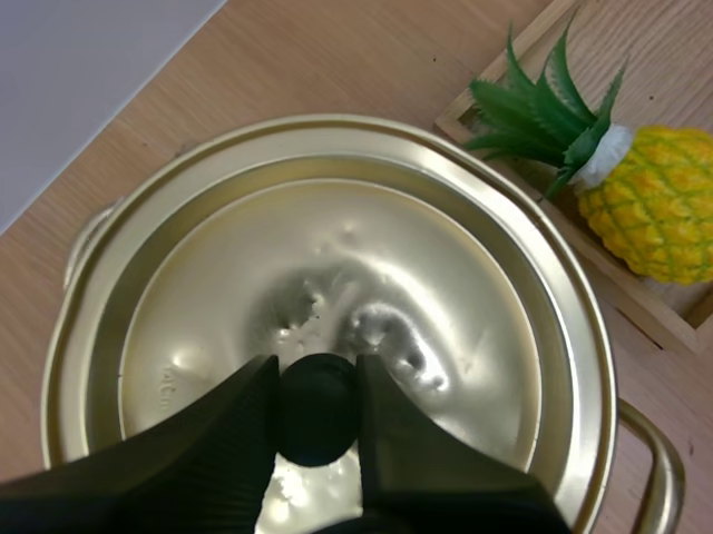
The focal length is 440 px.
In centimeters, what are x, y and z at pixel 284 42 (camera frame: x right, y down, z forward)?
(-4.6, -12.9, 24.8)

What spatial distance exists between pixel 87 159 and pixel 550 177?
0.847 ft

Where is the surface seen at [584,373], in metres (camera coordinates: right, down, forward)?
(0.074, 0.036, 0.145)

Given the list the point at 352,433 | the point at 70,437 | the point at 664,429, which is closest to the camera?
the point at 352,433

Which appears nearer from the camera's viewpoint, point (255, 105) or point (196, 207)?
point (196, 207)

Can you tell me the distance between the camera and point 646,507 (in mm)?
208

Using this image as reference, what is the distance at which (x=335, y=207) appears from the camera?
154 millimetres

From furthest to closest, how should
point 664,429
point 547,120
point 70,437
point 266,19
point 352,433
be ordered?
point 266,19, point 664,429, point 547,120, point 70,437, point 352,433

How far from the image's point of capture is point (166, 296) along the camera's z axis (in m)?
0.154

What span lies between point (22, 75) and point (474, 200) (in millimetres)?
284

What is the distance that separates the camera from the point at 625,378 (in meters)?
0.214

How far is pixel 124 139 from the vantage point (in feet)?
0.825

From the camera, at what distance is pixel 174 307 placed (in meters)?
0.154

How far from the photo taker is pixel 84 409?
0.143 meters

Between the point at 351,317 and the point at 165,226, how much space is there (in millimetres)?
72

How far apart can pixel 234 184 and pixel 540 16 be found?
6.82 inches

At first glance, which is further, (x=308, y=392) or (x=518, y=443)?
(x=518, y=443)

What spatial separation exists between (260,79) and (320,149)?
12.7cm

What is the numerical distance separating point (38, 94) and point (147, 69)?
70mm

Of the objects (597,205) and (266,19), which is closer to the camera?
(597,205)

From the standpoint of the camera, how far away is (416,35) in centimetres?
24.1

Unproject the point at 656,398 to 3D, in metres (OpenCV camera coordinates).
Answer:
(0.145, 0.066, 0.212)

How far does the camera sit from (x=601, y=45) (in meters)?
0.222
